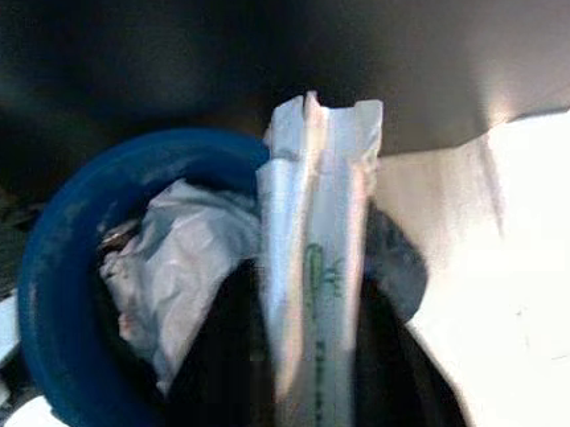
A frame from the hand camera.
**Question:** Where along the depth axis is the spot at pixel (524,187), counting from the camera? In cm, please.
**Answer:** 72.0

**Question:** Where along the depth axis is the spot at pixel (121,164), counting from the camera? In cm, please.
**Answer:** 47.1

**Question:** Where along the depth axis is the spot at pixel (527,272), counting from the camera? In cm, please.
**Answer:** 70.2

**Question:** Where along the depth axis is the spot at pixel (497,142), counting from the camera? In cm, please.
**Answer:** 72.6

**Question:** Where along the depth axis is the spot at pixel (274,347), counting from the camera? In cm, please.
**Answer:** 8.1

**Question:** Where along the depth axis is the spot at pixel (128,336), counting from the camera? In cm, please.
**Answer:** 53.5

